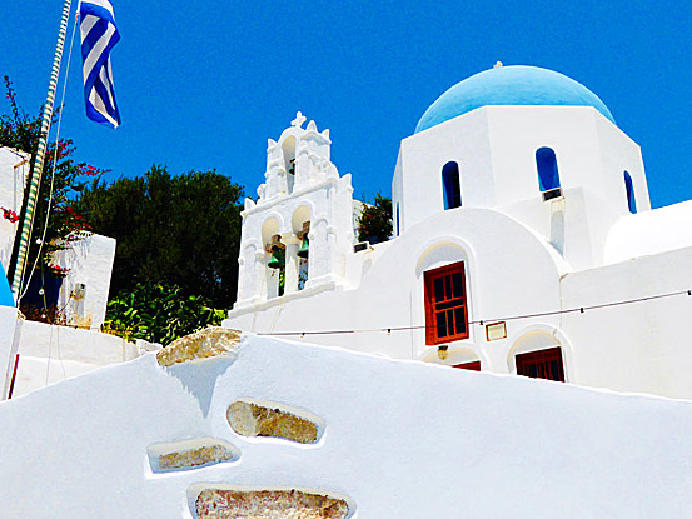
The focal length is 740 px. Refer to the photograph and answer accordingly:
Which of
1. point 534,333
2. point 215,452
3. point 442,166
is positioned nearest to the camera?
point 215,452

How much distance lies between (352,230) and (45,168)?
20.8ft

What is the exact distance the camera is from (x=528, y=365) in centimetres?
1196

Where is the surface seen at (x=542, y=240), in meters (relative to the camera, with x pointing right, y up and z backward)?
(3.34, 0.32, -12.32)

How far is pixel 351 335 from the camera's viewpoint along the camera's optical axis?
1413cm

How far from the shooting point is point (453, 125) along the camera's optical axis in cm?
1503

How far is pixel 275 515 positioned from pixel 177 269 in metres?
20.8

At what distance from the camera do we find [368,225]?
26790 mm

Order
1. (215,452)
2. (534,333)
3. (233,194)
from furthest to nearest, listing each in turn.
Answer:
(233,194)
(534,333)
(215,452)

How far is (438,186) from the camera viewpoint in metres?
15.0

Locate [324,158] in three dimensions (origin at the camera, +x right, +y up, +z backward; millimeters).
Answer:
(-486, 2351, -17000)

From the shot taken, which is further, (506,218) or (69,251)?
(69,251)

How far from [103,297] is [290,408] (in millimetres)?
11651

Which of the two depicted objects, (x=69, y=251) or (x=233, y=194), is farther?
(x=233, y=194)

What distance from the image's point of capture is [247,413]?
15.9 feet

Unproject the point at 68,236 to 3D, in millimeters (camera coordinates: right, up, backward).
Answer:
(-5563, 467, -15181)

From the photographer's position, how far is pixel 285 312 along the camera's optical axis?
15.6 m

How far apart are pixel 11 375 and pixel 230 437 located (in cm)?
399

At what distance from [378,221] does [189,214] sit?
6660mm

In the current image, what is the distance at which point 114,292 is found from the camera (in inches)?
952

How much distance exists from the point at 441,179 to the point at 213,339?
35.7 feet

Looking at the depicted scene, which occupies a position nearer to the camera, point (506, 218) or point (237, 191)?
point (506, 218)

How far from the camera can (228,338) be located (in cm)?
478
